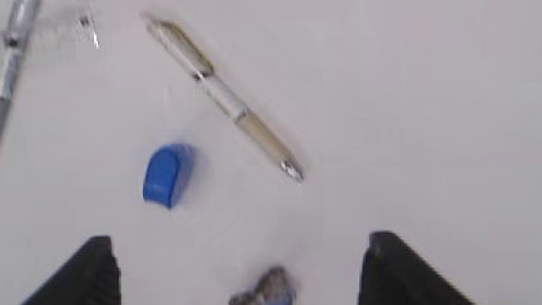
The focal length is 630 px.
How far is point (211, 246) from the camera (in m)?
0.391
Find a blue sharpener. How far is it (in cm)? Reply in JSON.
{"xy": [170, 164], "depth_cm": 36.1}
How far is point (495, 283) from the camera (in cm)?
36.0
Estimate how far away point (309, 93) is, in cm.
38.5
